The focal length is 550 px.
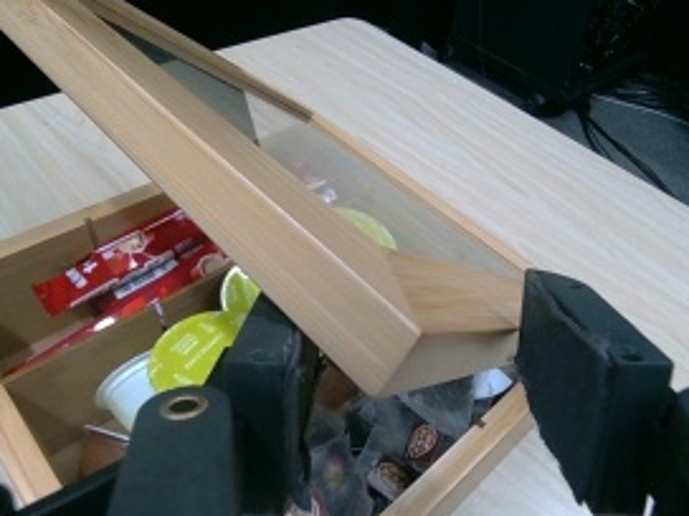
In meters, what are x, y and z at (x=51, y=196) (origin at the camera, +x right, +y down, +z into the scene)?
(-0.212, -0.045, 0.411)

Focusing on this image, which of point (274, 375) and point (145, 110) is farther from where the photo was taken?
point (145, 110)

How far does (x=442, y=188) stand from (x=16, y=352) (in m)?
0.322

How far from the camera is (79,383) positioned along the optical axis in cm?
25.2

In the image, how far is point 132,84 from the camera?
0.109m

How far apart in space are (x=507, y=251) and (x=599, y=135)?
169.3 cm

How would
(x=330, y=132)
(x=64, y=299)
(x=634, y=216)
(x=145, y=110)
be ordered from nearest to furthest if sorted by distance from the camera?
(x=145, y=110) < (x=64, y=299) < (x=330, y=132) < (x=634, y=216)

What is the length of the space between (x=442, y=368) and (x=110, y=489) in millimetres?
52

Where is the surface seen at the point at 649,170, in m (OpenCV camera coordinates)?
(0.941, -0.269, 1.651)

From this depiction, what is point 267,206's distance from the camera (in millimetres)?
90

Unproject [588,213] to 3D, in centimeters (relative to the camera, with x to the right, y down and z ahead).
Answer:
(20.7, -3.7, 45.6)

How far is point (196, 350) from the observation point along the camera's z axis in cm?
23.4

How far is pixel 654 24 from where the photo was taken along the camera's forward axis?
5.949 ft

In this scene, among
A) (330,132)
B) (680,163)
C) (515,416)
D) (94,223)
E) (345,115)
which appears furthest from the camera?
(680,163)

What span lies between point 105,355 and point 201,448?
0.213 metres

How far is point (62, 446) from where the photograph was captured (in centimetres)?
26.8

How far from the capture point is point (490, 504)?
0.277 meters

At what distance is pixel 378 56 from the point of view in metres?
0.614

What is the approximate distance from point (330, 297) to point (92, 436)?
19.6 centimetres

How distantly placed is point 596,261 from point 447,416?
241mm

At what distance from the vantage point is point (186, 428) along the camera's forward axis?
6.5cm

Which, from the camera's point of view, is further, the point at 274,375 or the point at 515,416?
the point at 515,416

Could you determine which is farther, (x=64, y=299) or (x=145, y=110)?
(x=64, y=299)
